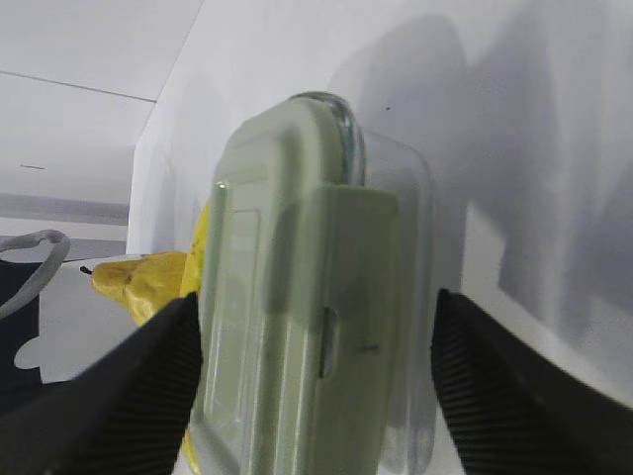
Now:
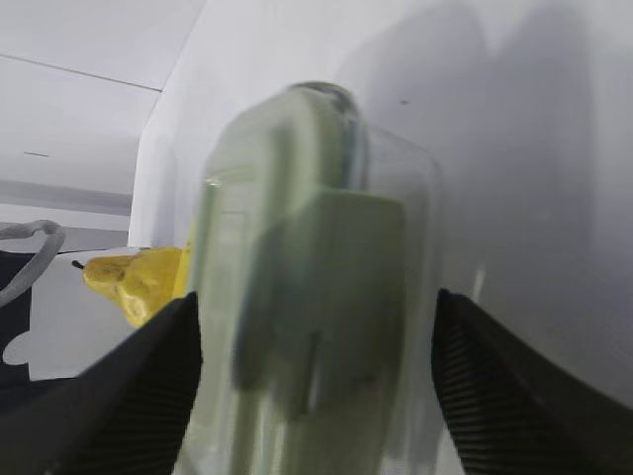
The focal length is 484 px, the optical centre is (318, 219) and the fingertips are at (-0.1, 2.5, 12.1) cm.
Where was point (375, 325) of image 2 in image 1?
[376, 302]
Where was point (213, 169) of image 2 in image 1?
[223, 173]
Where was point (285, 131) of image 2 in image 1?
[290, 136]
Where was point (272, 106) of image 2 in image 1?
[276, 114]
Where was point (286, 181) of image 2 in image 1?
[294, 180]
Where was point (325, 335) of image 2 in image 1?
[335, 311]
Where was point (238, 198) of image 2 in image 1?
[249, 197]
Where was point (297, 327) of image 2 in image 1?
[311, 304]
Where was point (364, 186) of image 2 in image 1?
[363, 182]
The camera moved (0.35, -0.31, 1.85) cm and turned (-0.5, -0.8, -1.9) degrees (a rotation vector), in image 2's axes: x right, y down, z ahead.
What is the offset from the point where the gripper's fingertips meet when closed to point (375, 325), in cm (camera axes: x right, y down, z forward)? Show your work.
Same point in image 1: (376, 302)
Lens distortion: small
Corrected for the turn = (376, 302) rotated by (0.5, 0.8, 1.9) degrees = (380, 300)
Shift in y = 300 - 325 = -25 px
Pixels from centre = 300 - 219 = 81 px
Depth = (focal length * move down - pixels from centre * move ahead) / shift = (484 * (-0.31) - 81 * 1.85) / (-25) = (-150.04 - 149.85) / (-25) = -299.89 / (-25) = 12.0 cm
Right of the camera = (x - centre x) * depth / focal length = (375 - 318) * 12.0 / 484 = 1.4 cm
Down from the camera = (y - centre y) * depth / focal length = (325 - 219) * 12.0 / 484 = 2.6 cm
Offset = (right, down, depth) - fingertips = (1.4, 2.6, 12.0) - (-0.1, 2.5, 12.1) = (1.5, 0.1, -0.1) cm
Between the fingers? yes
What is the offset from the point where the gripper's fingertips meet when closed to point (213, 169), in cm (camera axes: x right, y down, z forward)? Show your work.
Same point in image 1: (223, 173)
Lens distortion: small
Corrected for the turn = (223, 173) rotated by (0.5, 0.8, 1.9) degrees = (232, 166)
Shift in x = 232 - 213 = 19 px
Pixels from centre = 232 - 318 = -86 px
Depth = (focal length * move right - pixels from centre * move ahead) / shift = (484 * 0.35 - (-86) * 1.85) / 19 = (169.4 - (-159.1)) / 19 = 328.5 / 19 = 17.3 cm
Right of the camera = (x - centre x) * depth / focal length = (213 - 318) * 17.3 / 484 = -3.8 cm
Down from the camera = (y - centre y) * depth / focal length = (169 - 219) * 17.3 / 484 = -1.8 cm
Offset = (right, down, depth) - fingertips = (-3.8, -1.8, 17.3) - (-0.1, 2.5, 12.1) = (-3.7, -4.3, 5.2) cm
Between the fingers? no
